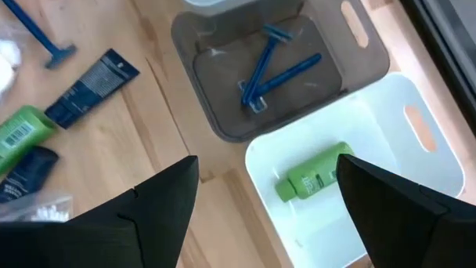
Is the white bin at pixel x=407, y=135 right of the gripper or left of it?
Right.

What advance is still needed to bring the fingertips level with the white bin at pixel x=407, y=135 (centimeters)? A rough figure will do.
I'd say 18cm.

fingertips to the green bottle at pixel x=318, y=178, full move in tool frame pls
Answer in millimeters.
You'd move 66mm right, 99mm down and 150mm forward.

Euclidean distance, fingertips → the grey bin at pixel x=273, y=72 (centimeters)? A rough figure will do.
About 23cm from the grey bin at pixel x=273, y=72.

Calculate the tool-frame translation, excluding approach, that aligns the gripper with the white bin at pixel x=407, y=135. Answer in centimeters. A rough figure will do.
It's 17cm right and 6cm down in the gripper's frame.

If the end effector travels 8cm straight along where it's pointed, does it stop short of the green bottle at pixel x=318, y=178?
Yes.

